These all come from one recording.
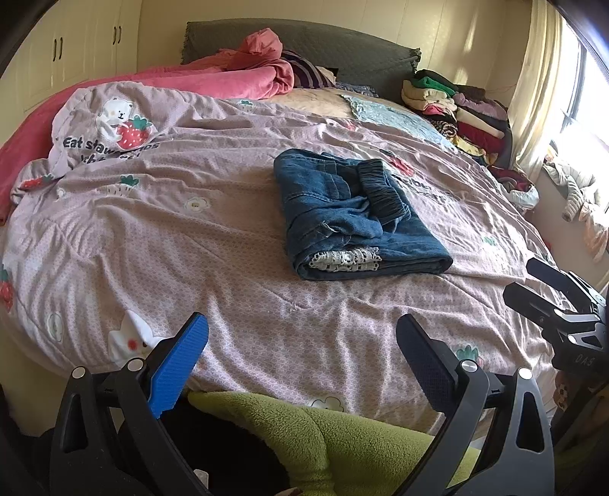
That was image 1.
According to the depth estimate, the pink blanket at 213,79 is 577 mm from the camera.
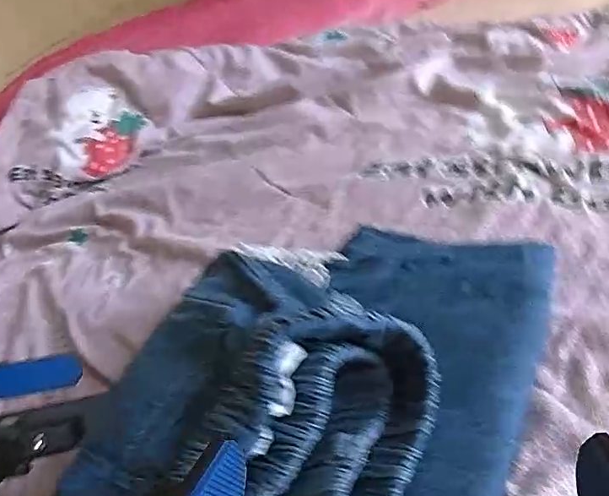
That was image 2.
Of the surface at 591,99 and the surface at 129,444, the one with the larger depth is the surface at 591,99.
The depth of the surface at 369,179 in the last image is 367 mm.
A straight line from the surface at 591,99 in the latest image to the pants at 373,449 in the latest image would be 328 mm long.
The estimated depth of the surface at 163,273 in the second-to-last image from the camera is 186 mm.
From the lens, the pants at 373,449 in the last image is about 167 mm away.
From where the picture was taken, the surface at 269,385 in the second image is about 168 mm away.
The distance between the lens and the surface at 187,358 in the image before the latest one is 82 mm.
